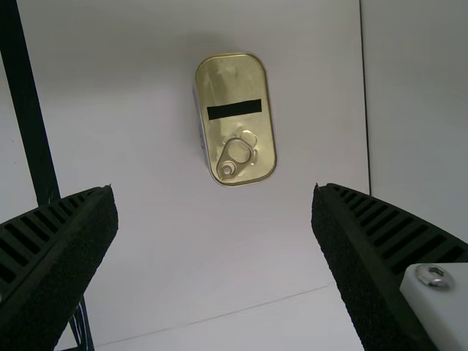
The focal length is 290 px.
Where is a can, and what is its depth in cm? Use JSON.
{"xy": [229, 88], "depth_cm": 22.0}
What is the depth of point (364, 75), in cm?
29.4
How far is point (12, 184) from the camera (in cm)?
23.5
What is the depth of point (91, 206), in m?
0.097
